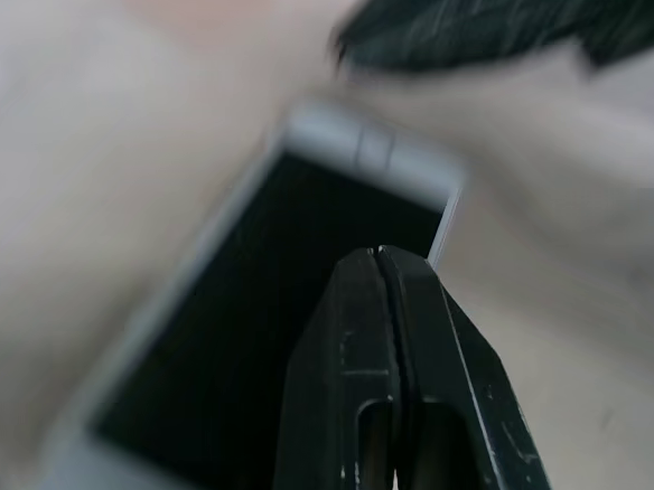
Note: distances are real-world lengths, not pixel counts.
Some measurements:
The vector from the point at (501, 198) to the point at (424, 225) has a length of three centimetres.
Seen from the camera, the point at (501, 198) lies at a depth of fifteen centimetres.
Between the point at (77, 228) and the point at (246, 191), the greater distance from the camera belongs to the point at (246, 191).
